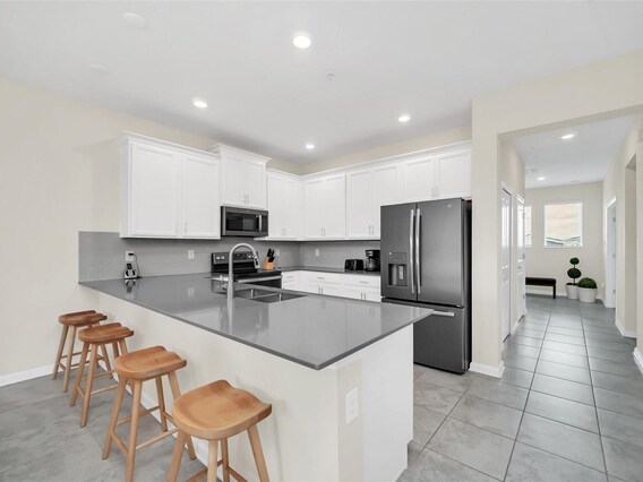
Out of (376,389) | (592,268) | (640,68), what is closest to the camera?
(376,389)

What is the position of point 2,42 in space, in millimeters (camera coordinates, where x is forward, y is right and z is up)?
(2403, -2408, 1508)

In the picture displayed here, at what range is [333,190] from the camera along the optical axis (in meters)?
4.82

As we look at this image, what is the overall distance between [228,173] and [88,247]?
5.76ft

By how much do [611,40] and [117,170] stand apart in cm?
473

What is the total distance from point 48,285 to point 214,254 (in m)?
1.73

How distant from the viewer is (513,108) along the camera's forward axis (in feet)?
9.21

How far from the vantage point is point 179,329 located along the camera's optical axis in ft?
6.87

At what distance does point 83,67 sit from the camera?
2.69m

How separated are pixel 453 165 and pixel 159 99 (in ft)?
10.9

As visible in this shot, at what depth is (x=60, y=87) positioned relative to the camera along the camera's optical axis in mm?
3054

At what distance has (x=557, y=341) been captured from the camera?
398cm

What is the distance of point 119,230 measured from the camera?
355 cm

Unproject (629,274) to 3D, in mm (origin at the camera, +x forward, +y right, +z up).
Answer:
(4004, 4304, -464)

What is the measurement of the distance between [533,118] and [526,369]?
8.37 feet

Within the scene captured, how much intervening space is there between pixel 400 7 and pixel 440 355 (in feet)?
10.0

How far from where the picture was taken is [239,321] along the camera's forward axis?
5.20 ft

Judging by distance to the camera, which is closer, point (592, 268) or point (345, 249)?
point (345, 249)

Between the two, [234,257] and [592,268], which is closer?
[234,257]

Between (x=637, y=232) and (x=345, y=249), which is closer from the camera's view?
(x=637, y=232)

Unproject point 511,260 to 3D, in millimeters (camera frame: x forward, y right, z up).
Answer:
(4253, 2760, -286)

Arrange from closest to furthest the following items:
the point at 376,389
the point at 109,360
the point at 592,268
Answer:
the point at 376,389, the point at 109,360, the point at 592,268

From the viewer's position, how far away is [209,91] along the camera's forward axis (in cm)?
302
